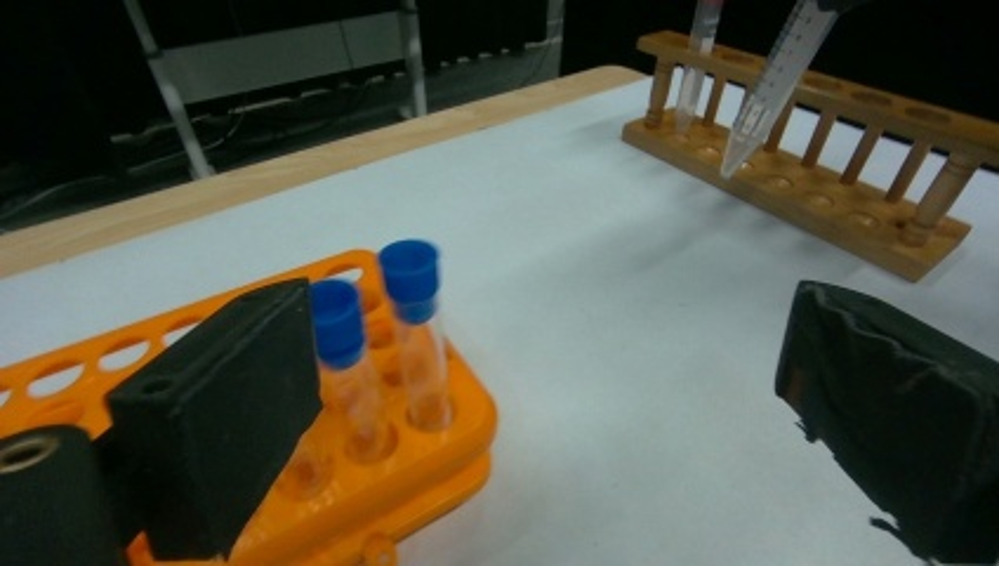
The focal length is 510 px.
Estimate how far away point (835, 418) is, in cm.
7.7
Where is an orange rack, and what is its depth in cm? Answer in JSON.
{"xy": [338, 524], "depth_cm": 15.9}
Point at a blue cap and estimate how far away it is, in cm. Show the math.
Location: (338, 324)
Opposite edges: (332, 282), (344, 366)
Size in pixels = √((344 - 332)² + (366 - 282)²) = 85 px
Physical size ≈ 2.1 cm
Distance from the camera = focal length · physical size / size in pixels = 510 · 2.1 / 85 = 12.6 cm
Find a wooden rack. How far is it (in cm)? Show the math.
Location: (903, 234)
Opposite edges: (785, 219), (826, 76)
Size in pixels = √((826 - 785)² + (219 - 76)²) = 149 px
Physical size ≈ 9.2 cm
Distance from the camera = focal length · physical size / size in pixels = 510 · 9.2 / 149 = 31.5 cm
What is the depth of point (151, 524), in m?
0.062
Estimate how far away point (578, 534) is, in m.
0.196
